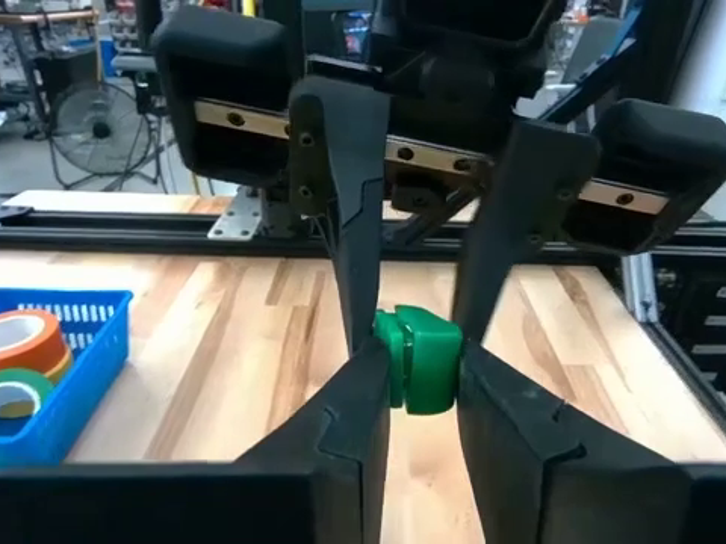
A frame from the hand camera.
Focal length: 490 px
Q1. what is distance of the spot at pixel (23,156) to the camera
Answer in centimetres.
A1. 332

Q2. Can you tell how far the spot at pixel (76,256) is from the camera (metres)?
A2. 0.55

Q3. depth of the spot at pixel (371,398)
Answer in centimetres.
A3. 8

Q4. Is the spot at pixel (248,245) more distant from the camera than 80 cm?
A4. No.

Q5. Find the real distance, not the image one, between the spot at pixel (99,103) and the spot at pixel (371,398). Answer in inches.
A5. 140

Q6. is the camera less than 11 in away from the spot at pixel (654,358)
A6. No.

